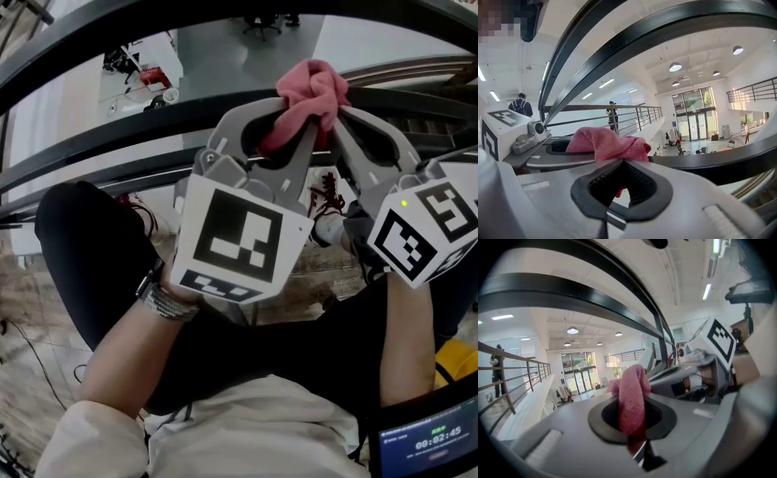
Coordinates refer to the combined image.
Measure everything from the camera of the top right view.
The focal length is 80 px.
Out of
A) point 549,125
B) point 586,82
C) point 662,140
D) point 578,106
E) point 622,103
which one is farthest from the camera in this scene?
point 662,140

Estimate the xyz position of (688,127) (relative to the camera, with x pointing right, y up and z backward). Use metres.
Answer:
(5.133, -0.724, -6.142)

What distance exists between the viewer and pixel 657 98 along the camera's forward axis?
6894 mm

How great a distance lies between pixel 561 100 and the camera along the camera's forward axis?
207mm

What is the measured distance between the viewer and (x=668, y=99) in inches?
257.13

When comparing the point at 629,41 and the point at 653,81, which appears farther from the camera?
the point at 653,81

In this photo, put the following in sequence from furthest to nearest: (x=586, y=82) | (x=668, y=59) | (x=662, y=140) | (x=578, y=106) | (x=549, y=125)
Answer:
(x=662, y=140) → (x=668, y=59) → (x=578, y=106) → (x=549, y=125) → (x=586, y=82)

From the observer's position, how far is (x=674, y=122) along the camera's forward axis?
21.246 feet

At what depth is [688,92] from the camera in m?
5.857

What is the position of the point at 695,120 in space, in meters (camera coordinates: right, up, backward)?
(5.587, -0.081, -5.841)

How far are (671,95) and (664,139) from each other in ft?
12.523

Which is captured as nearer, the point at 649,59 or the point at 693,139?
the point at 649,59

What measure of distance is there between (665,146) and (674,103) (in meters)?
3.781

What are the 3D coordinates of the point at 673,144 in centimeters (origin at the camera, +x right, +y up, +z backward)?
(386.8, -211.8, -644.6)

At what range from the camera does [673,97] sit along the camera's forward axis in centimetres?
645.0

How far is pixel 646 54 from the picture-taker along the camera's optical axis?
333.9cm

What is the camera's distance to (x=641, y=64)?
3.961 meters

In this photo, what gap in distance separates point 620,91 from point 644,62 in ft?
7.947

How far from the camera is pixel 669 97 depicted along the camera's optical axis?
6.435m

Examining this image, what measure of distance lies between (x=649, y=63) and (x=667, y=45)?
4.779ft

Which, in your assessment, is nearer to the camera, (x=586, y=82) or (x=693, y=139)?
(x=586, y=82)

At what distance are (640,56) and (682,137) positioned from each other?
6833 mm

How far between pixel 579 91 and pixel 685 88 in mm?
7470
